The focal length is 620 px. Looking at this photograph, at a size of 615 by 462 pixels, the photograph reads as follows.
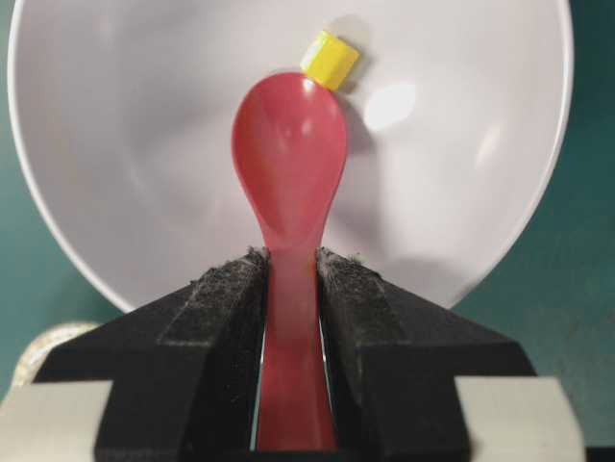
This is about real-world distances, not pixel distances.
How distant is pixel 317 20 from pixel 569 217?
111mm

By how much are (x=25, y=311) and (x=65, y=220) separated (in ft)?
0.307

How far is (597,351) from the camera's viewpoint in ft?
0.745

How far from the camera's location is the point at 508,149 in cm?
17.7

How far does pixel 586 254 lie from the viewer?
0.223m

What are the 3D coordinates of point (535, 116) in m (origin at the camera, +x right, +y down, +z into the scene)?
(0.062, -0.033, 0.166)

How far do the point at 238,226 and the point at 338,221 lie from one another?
0.112ft

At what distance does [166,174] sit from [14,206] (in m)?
0.078

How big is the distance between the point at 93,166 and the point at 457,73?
4.57 inches

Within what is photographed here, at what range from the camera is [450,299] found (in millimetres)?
172

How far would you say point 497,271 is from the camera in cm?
22.8

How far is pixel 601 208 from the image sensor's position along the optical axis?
0.721 feet

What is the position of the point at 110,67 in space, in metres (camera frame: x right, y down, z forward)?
(-0.060, -0.054, 0.195)

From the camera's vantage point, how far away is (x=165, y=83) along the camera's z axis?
0.208m

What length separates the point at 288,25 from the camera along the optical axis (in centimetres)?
21.0

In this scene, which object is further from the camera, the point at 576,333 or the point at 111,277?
the point at 576,333

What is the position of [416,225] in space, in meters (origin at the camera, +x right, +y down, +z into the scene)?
(0.036, -0.005, 0.198)

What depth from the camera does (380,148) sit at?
0.697 feet

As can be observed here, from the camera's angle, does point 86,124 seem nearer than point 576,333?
Yes

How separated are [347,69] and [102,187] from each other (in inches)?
3.48
